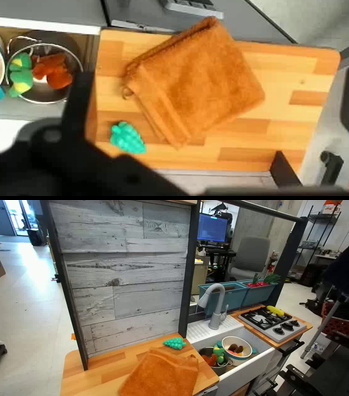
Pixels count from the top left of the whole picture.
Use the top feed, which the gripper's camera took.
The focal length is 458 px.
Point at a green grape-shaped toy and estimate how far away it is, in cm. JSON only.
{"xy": [126, 138], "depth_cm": 70.1}
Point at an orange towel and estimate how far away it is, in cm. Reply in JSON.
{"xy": [197, 81], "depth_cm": 69.1}
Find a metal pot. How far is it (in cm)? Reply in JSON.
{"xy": [44, 99], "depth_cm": 74.7}
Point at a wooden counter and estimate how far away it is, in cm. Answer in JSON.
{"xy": [290, 74], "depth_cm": 73.6}
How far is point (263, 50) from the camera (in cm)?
71.3
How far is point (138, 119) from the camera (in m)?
0.729
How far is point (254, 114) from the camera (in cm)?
75.6
